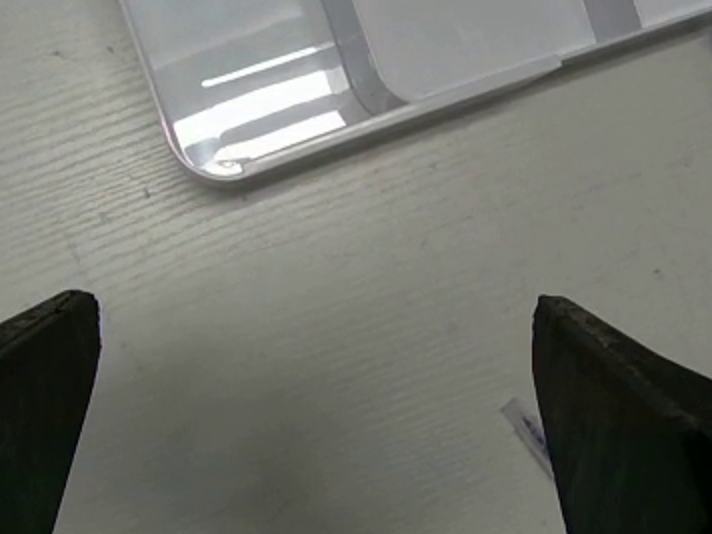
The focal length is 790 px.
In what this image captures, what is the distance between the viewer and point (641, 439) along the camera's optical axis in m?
0.095

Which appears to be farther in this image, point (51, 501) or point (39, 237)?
point (39, 237)

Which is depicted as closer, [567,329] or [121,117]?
[567,329]

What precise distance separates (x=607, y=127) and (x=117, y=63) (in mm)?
193

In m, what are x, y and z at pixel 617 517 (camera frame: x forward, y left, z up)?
(0.104, -0.034, -0.032)

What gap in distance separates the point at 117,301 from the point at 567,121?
188mm

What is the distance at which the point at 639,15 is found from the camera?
28.1cm

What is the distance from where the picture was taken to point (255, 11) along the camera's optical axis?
28.8 cm

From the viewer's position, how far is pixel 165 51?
28.3 cm

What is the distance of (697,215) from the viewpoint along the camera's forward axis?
32.6 cm

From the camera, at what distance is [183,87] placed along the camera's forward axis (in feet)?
0.933

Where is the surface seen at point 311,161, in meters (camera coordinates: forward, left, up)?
(0.295, 0.017, 0.040)

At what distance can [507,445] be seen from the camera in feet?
1.025

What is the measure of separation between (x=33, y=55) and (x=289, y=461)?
175mm

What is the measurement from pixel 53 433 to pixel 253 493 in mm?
176

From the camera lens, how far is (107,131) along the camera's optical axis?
281mm

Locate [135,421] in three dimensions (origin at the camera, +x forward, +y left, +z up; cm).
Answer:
(28.6, 8.0, -5.5)

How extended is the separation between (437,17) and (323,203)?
8.4cm

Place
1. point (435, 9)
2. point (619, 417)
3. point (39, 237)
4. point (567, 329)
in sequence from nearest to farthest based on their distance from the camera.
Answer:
point (619, 417) → point (567, 329) → point (39, 237) → point (435, 9)

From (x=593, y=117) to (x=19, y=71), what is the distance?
0.221 m

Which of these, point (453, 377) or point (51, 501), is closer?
point (51, 501)

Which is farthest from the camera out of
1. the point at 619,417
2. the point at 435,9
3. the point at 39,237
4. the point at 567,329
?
the point at 435,9

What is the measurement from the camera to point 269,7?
0.947ft
